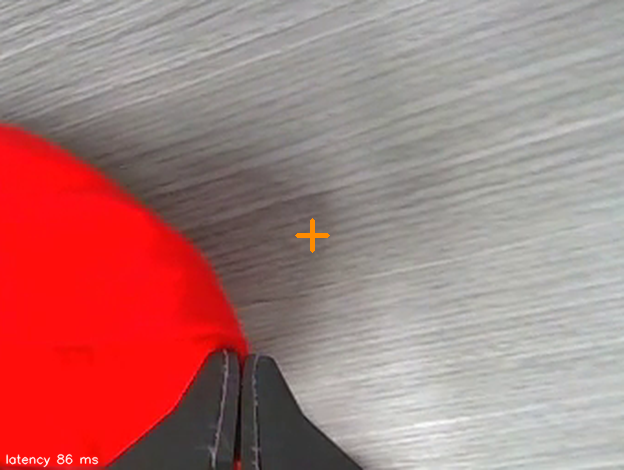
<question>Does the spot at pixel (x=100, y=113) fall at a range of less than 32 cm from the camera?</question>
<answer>Yes</answer>
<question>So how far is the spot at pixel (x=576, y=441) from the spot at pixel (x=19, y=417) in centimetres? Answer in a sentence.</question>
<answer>The distance is about 19.8 cm.</answer>
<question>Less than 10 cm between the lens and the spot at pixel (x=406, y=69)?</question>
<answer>No</answer>
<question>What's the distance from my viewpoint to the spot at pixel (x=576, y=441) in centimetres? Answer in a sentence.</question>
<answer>That's 23.1 cm.</answer>
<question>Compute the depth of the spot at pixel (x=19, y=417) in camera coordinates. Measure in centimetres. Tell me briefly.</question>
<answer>Maybe 26.3 cm.</answer>
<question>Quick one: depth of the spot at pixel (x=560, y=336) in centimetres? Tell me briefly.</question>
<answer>22.7 cm, roughly.</answer>
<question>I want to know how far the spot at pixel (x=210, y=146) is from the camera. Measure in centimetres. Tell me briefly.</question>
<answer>Looks like 24.1 cm.</answer>
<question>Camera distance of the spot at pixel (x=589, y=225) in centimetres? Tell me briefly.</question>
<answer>About 22.0 cm.</answer>
